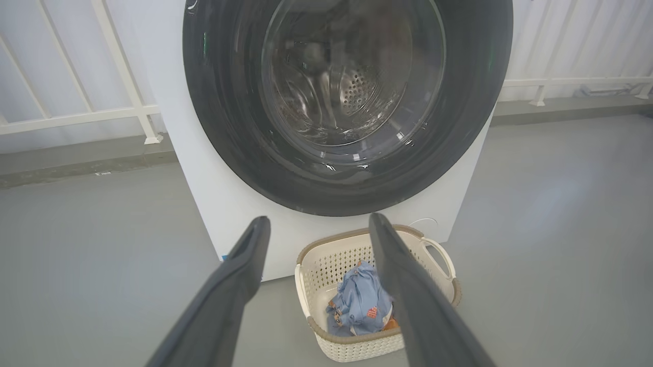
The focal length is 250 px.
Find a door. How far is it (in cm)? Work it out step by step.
Pixel: (224, 132)
Endpoints: (195, 108), (492, 108)
Size in pixels = 492 - 195 = 297 px
True size ~ 46.0 cm
Depth = focal length * true size / size in pixels = 250 * 46.0 / 297 = 38.7 cm
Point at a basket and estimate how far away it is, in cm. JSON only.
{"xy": [357, 348], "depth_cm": 40.5}
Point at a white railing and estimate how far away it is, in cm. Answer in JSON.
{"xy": [76, 117], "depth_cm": 100.9}
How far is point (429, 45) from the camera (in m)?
0.395
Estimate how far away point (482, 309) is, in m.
0.536
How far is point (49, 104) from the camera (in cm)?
97.6
